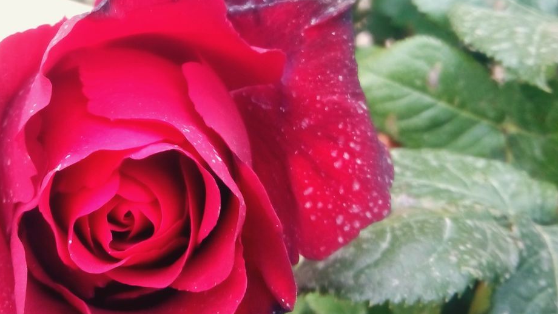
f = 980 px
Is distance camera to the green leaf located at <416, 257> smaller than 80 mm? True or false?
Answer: False
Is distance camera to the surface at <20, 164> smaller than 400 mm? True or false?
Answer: True
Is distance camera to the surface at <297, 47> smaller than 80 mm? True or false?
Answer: False
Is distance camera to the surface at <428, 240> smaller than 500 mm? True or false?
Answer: True
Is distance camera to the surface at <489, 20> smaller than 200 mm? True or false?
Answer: False
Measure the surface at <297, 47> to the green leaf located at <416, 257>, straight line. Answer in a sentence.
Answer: The green leaf located at <416, 257> lies at a distance from the surface at <297, 47> of about 59 mm.
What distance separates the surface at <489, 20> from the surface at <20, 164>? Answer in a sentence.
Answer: The surface at <489, 20> and the surface at <20, 164> sit about 162 mm from each other.
